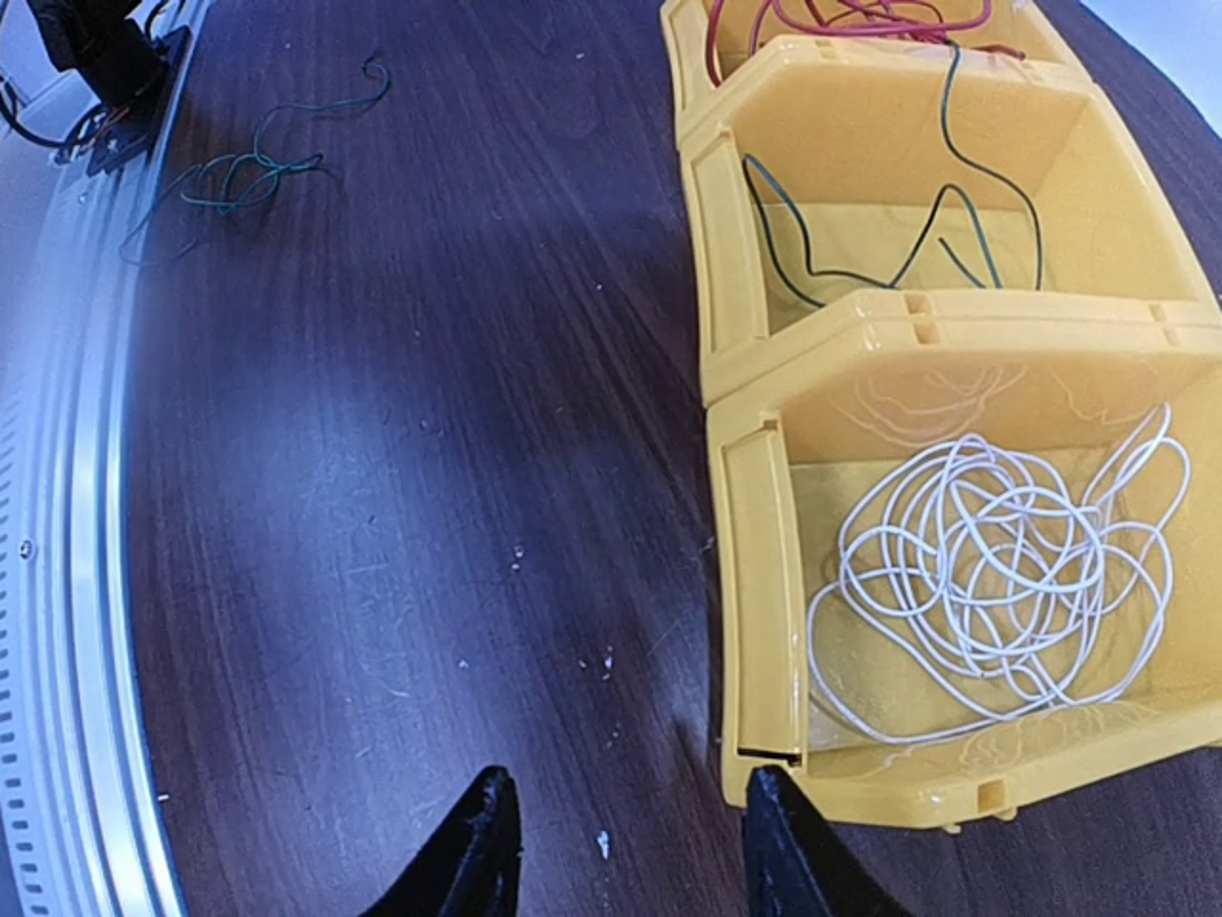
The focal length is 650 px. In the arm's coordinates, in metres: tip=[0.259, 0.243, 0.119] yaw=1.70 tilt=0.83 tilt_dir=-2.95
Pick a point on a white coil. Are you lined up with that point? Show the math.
White coil: pixel (990, 568)
Where the gripper would land if lowered straight down: (655, 761)
Offset right in the image ≈ 0.117 m
Offset up in the image ≈ 0.053 m
Image right, in the arm's axes = (cos(yaw), sin(yaw)) = (cos(1.70), sin(1.70)) = (-0.129, 0.992)
Image up, in the arm's axes = (-sin(yaw), cos(yaw)) = (-0.992, -0.129)
Move = offset right × image right + offset up × image up = 0.117 × (-0.129, 0.992) + 0.053 × (-0.992, -0.129) = (-0.068, 0.109) m
Goal = tip + move = (0.259, 0.243) + (-0.068, 0.109) = (0.191, 0.352) m
Length of the move = √((-0.068)² + 0.109²) = 0.128 m
Lined up (within 0.02 m)? 0.128 ≥ 0.02, so no
